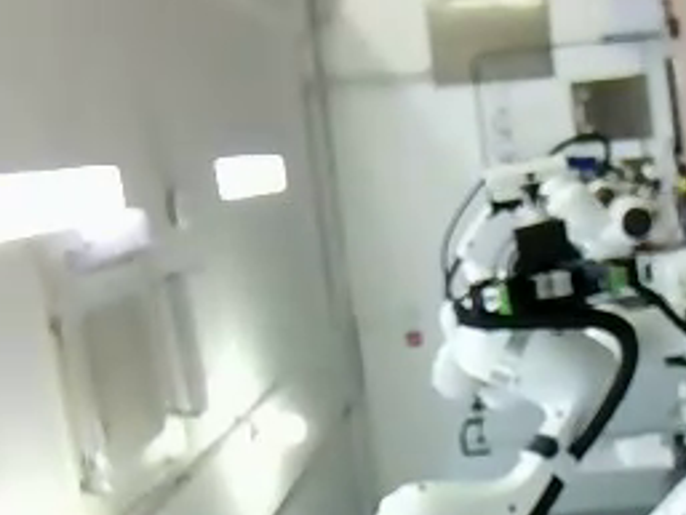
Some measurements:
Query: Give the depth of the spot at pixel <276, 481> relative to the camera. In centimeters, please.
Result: Estimated at 449 cm.
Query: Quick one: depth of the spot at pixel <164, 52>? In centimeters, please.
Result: The depth is 395 cm.
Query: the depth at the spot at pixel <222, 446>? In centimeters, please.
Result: The camera is 391 cm from the spot at pixel <222, 446>.
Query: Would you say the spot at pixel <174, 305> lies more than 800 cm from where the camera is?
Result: No
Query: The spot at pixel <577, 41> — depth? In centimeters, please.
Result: About 619 cm from the camera.
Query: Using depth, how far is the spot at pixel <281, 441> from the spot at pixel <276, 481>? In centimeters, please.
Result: roughly 22 cm
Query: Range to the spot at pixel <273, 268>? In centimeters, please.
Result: The spot at pixel <273, 268> sits about 493 cm away.
